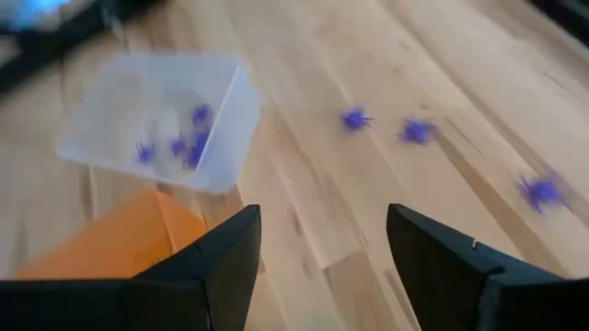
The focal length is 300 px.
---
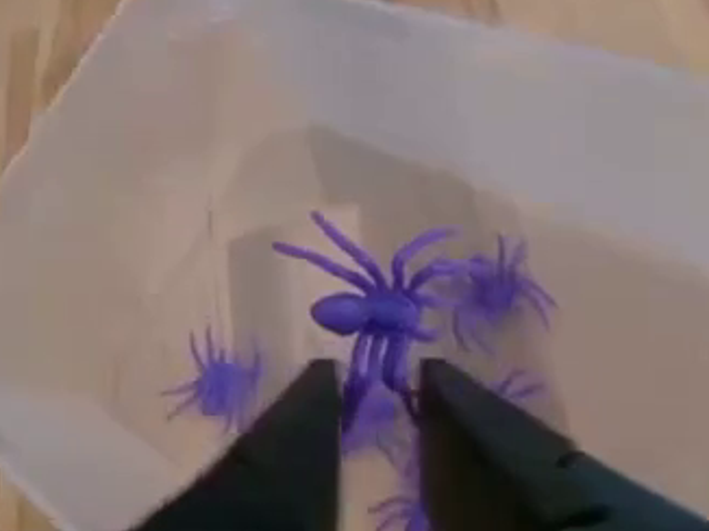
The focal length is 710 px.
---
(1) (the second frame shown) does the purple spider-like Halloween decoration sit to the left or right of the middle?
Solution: right
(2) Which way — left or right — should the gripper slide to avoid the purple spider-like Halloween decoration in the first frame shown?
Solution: right
